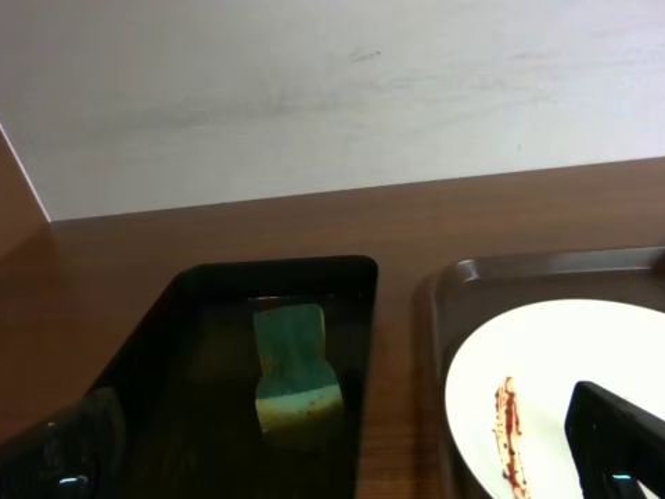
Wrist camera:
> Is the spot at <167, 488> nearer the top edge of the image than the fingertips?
No.
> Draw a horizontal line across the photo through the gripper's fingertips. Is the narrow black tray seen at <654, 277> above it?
Yes.
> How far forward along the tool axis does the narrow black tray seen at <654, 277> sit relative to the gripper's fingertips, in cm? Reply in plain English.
25 cm more.
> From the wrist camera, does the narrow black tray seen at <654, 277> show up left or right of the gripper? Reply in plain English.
right
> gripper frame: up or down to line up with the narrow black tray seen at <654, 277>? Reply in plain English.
The gripper should go down.
